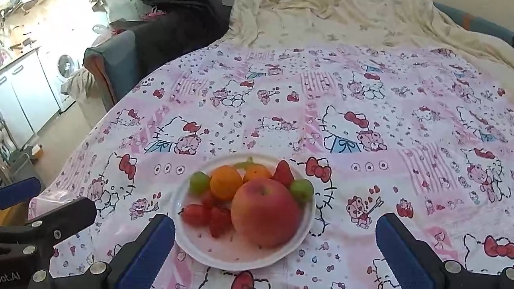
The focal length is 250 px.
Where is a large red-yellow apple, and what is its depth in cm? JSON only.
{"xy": [265, 212], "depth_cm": 26.3}
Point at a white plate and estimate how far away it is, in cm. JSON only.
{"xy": [228, 252], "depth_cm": 28.3}
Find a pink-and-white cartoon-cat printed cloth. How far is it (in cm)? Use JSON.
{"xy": [407, 131], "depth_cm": 41.3}
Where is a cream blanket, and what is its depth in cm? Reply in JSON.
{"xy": [367, 15], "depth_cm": 115.4}
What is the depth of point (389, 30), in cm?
103.3
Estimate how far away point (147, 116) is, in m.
0.486
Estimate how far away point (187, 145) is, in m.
0.419
